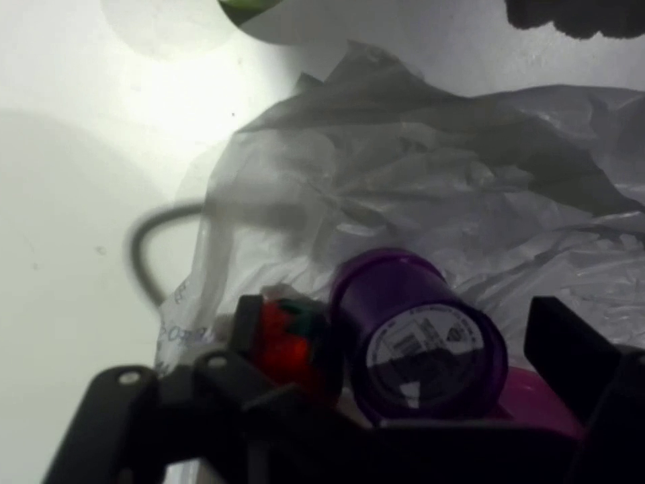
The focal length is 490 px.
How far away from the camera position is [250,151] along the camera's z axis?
176 mm

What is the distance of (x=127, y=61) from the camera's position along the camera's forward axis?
0.18m

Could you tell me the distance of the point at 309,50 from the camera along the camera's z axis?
18.4 cm

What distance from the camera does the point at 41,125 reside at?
18.4 cm

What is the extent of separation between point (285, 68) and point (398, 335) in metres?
0.11

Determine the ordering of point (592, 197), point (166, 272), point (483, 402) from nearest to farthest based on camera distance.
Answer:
point (483, 402) < point (592, 197) < point (166, 272)

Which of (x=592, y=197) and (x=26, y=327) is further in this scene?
(x=26, y=327)

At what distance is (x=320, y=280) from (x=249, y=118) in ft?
0.22

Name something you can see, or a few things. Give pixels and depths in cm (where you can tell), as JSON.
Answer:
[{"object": "purple tub", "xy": [396, 323], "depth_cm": 14.7}, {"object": "magenta-lidded tub", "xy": [535, 403]}]

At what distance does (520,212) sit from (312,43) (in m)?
0.10

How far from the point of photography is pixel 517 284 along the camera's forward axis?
0.20 metres

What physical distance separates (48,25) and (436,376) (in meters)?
0.18

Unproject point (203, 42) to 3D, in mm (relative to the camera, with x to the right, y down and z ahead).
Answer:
(-44, -74, 181)

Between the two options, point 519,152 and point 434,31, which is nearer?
point 519,152

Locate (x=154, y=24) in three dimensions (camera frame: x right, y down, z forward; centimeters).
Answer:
(-6.2, -8.0, 17.9)

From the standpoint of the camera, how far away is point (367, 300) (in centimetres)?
16.2

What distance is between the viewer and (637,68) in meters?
0.19

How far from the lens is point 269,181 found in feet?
0.57
